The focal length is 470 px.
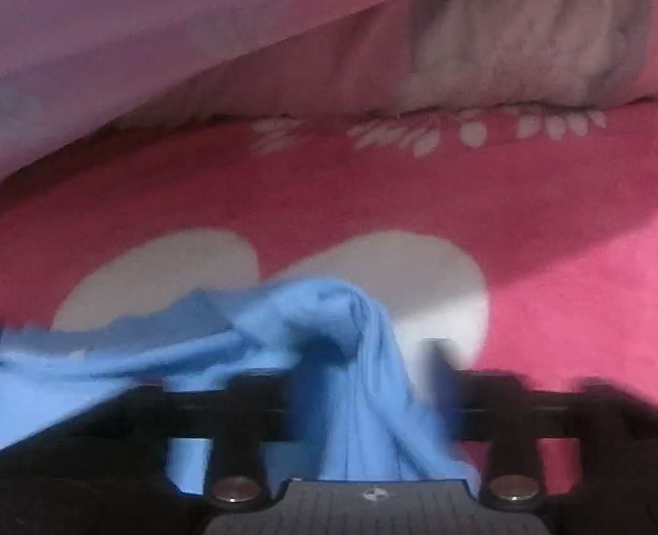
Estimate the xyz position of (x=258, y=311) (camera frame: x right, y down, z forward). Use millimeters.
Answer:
(-22, 14, 149)

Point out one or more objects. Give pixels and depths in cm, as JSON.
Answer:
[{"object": "shirt", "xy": [317, 310], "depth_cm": 14.1}]

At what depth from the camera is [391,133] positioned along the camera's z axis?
0.815 feet

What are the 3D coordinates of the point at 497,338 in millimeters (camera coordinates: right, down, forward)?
(60, 26, 165)

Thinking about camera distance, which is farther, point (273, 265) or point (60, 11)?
point (273, 265)

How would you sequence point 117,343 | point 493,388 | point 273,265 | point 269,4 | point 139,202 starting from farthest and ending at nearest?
point 139,202 > point 273,265 > point 117,343 > point 269,4 > point 493,388

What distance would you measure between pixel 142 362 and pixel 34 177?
8.48 inches

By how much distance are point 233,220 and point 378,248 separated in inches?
2.87

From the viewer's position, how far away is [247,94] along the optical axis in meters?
0.23

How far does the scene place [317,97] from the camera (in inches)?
8.88

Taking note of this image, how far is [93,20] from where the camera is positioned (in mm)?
100

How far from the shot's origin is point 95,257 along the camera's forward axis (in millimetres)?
230

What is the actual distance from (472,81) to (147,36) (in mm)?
153

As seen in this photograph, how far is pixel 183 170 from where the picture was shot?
0.26m

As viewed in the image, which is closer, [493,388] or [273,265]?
[493,388]

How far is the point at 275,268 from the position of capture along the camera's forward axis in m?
0.20

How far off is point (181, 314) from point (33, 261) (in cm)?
13.5

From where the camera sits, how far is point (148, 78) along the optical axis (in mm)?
142
